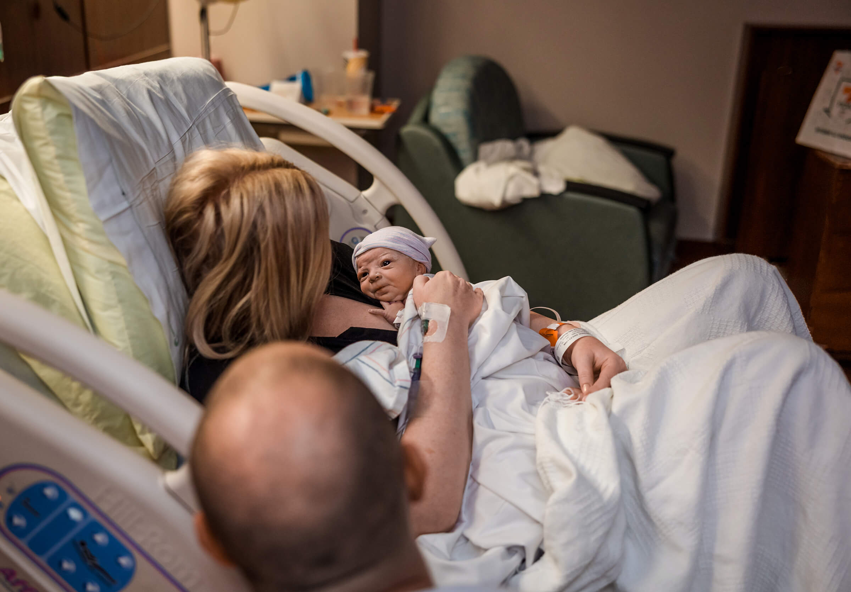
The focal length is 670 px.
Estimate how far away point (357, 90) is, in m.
2.871
